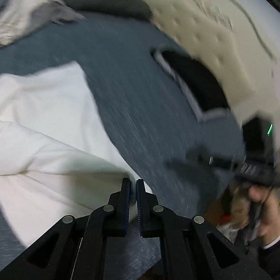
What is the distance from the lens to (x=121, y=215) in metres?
0.071

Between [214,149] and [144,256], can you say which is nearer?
[144,256]

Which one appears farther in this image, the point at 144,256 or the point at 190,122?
the point at 190,122

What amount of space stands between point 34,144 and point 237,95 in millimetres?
831

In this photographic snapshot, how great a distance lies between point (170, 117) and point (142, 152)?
0.150 m

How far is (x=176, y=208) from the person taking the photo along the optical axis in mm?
255

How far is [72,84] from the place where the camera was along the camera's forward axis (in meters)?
0.252

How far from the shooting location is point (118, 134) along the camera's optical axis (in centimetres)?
26.6

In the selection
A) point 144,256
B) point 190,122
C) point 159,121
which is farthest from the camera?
point 190,122

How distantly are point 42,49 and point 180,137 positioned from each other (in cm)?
49.0

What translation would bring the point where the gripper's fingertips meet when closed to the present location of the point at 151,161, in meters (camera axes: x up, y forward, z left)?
(-0.003, 0.148, -0.034)

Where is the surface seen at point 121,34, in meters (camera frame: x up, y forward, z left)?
(0.482, 0.466, 0.074)

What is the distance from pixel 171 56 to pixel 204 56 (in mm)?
339

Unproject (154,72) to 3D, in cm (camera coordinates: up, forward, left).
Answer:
(24.2, 43.2, -5.3)

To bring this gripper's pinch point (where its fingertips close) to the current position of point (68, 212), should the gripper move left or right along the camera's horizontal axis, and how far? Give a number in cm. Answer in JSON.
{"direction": "left", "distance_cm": 9.0}

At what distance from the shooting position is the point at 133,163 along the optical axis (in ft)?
0.837

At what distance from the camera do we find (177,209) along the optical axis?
0.834ft

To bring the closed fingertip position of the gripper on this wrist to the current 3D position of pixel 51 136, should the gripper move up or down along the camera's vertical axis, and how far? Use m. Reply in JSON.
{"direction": "up", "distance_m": 0.050}

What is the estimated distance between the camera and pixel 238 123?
60.9 cm

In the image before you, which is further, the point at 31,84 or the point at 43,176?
the point at 31,84

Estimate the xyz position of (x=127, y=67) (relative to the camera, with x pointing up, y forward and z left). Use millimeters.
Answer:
(227, 376, 35)

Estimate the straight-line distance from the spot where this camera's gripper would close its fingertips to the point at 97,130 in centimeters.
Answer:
13.9

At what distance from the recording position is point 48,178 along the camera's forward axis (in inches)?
6.22

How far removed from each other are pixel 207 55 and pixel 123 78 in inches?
22.84

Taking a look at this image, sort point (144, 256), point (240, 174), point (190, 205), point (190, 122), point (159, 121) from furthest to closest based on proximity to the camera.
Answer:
point (190, 122)
point (159, 121)
point (190, 205)
point (144, 256)
point (240, 174)

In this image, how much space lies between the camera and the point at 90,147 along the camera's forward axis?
21.4 cm

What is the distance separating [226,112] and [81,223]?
23.42 inches
